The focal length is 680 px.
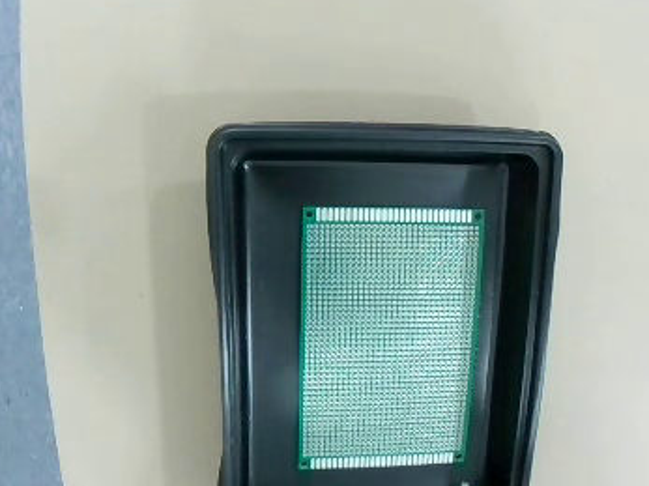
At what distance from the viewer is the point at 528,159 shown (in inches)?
10.28

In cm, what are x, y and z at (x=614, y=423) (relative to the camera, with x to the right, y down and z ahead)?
(15.2, 9.0, 32.1)

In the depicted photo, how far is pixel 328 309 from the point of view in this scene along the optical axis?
0.935 ft

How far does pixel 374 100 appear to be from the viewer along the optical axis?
279 millimetres

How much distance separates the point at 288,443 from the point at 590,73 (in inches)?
8.59

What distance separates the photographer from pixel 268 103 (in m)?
0.272

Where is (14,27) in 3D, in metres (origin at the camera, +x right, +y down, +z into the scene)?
(-0.524, -0.382, 1.039)

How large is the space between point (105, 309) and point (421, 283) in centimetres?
13.5

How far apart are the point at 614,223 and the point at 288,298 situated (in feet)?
0.521

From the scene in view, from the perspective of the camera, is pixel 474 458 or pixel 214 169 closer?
pixel 214 169

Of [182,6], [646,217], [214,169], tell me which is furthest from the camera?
[646,217]

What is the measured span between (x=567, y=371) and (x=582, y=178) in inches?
3.64

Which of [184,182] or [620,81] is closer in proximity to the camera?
[184,182]

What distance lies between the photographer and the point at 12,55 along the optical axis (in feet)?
3.431

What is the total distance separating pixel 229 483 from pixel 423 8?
215 mm

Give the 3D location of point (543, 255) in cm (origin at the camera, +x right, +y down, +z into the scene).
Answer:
(9.0, 0.4, 26.8)

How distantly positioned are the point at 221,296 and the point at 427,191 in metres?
0.097

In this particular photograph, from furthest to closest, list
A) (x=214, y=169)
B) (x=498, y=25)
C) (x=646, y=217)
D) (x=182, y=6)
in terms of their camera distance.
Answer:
(x=646, y=217) > (x=498, y=25) > (x=182, y=6) > (x=214, y=169)

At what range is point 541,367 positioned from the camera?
275 millimetres

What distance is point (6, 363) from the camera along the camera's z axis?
1119 mm

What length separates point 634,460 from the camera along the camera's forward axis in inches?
12.86

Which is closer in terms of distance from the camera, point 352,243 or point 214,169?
point 214,169

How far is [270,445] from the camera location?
0.951 ft
